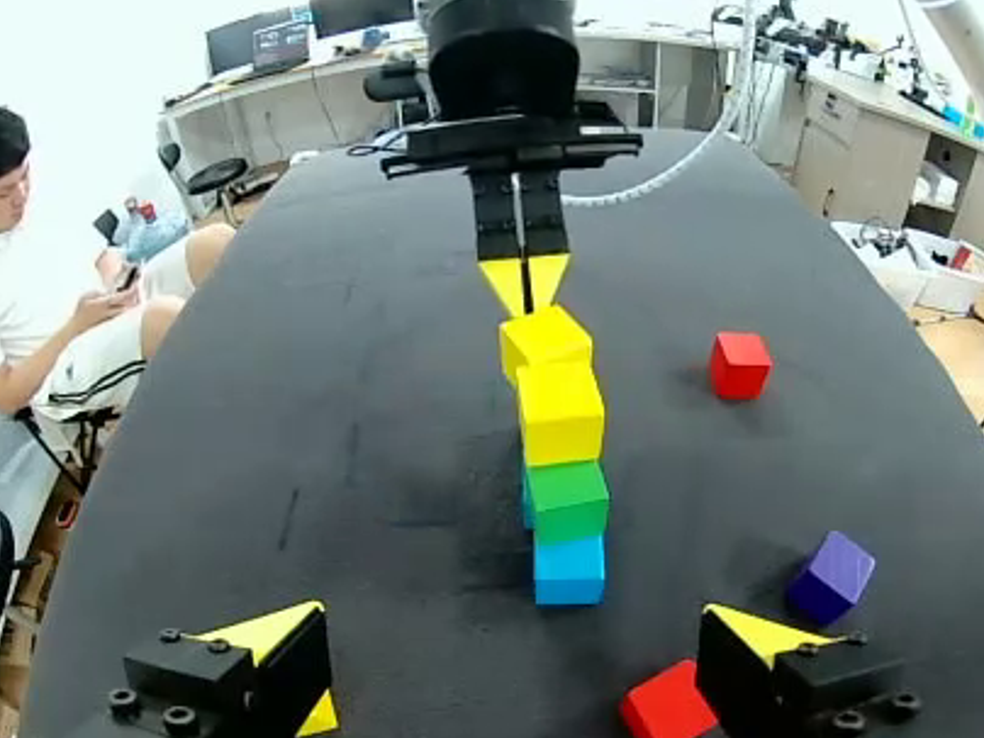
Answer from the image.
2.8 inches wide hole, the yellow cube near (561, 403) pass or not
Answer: Yes
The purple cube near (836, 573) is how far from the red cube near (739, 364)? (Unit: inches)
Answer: 5.5 inches
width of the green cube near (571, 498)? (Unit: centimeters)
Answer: 3.0 centimeters
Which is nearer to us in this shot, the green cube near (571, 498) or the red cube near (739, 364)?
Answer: The green cube
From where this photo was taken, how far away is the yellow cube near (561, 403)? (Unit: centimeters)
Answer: 19.5 centimeters
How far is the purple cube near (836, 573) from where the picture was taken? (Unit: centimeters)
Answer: 19.7 centimeters
